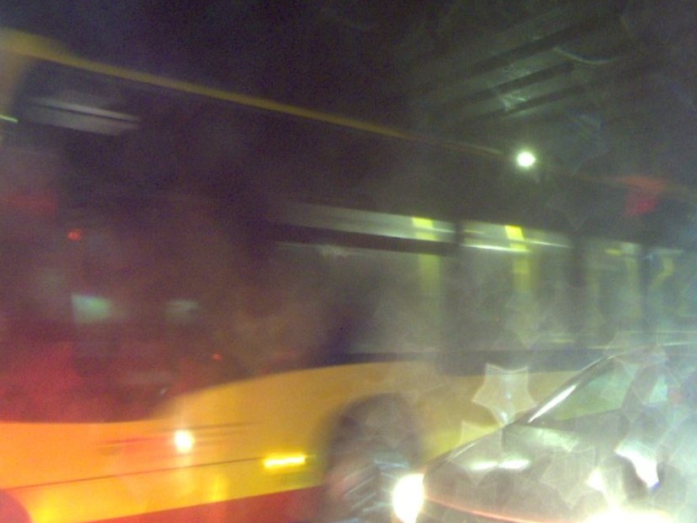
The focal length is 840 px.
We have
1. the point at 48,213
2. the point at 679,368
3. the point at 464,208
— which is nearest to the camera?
the point at 48,213

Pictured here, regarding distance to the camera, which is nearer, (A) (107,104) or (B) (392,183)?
(A) (107,104)

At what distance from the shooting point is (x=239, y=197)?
202 inches

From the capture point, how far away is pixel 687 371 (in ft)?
16.2

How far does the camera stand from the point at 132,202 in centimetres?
465

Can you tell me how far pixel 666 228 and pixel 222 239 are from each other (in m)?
5.06

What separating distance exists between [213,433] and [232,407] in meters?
0.18

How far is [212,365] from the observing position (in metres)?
4.86

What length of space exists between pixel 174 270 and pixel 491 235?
3.85 meters

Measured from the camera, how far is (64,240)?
432cm

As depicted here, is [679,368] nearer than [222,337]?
Yes

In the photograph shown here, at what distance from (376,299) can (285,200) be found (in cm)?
110

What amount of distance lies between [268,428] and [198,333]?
73 cm

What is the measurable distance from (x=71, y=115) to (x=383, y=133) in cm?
216

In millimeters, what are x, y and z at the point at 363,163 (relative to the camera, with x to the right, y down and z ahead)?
(101, -614, 5590)

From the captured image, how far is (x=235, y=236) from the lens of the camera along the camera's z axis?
5116mm

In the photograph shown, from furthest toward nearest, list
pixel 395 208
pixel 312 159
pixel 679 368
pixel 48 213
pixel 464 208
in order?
1. pixel 464 208
2. pixel 395 208
3. pixel 312 159
4. pixel 679 368
5. pixel 48 213

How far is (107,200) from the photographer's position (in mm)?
4511

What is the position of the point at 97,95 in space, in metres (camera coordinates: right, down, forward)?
(-1.29, -0.82, 4.52)

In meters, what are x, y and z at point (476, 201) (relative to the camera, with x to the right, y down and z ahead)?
(0.99, -0.43, 6.43)

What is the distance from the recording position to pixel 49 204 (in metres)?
4.24

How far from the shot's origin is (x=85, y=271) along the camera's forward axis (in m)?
4.41
